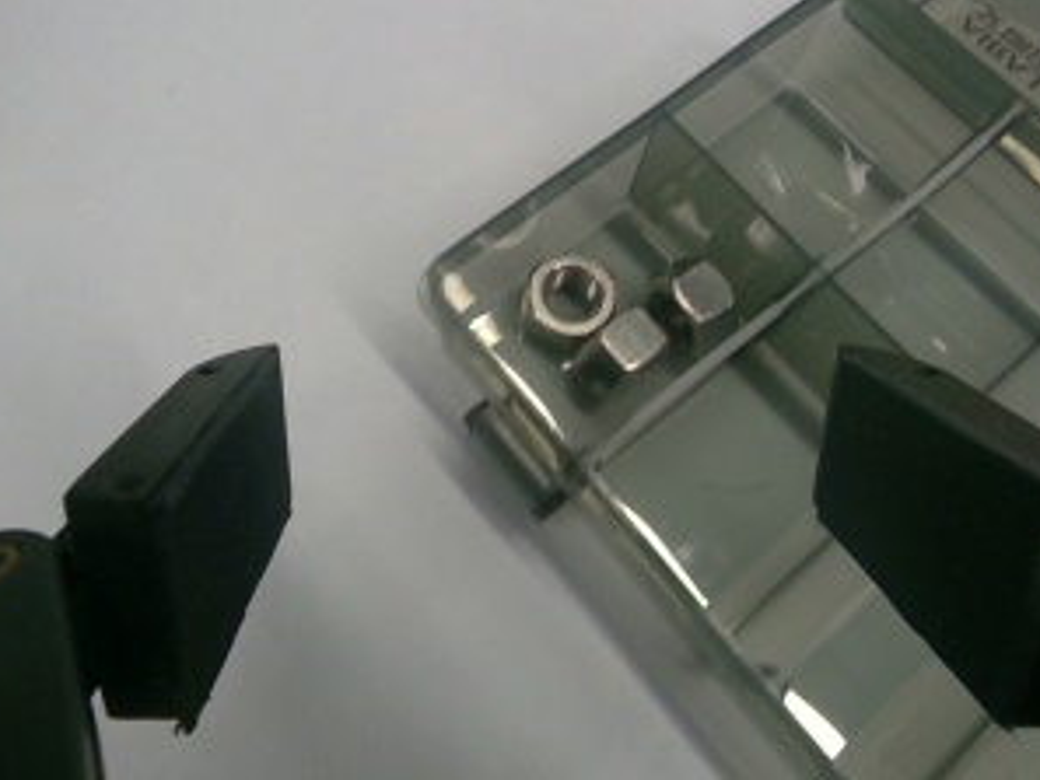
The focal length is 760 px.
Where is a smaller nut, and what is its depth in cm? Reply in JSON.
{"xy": [625, 348], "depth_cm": 17.4}
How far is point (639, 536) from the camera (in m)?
0.168
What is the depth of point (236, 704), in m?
0.162
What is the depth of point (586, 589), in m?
0.171
